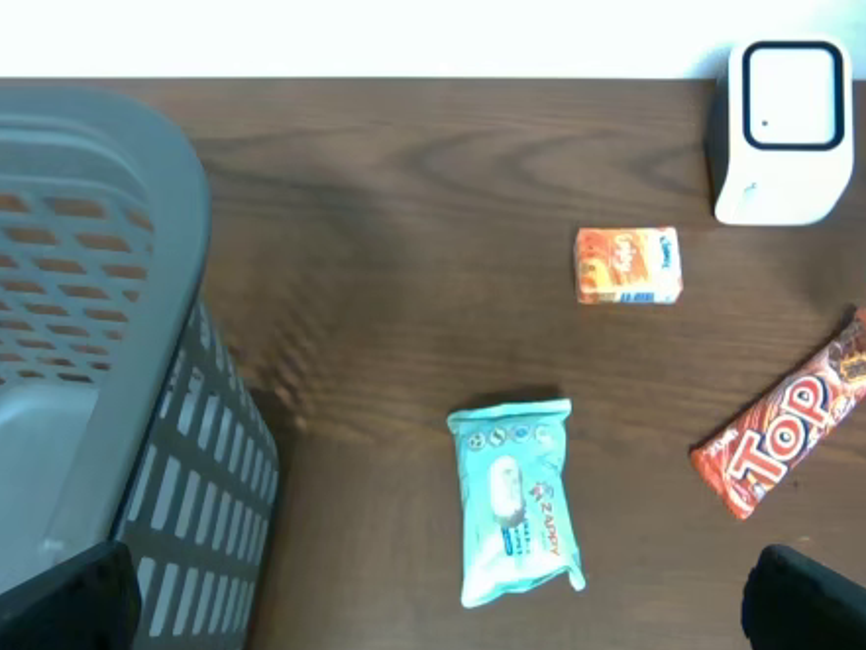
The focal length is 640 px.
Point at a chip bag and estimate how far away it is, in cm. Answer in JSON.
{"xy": [521, 550], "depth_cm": 39.2}
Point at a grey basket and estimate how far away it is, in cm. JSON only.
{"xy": [32, 425], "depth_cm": 46.8}
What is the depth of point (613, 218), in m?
0.524
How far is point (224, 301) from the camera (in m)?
0.514
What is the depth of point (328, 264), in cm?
52.2
